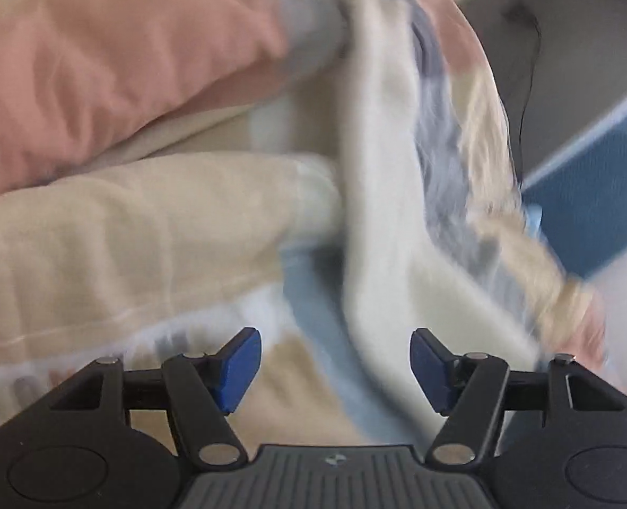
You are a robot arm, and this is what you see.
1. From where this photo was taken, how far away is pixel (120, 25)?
14.3 cm
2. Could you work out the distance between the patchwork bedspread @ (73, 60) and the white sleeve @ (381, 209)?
19.5 cm
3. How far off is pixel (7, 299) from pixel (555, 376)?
15.8 cm
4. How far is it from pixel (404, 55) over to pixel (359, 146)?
8.8 cm
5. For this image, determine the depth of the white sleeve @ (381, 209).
25.1 cm
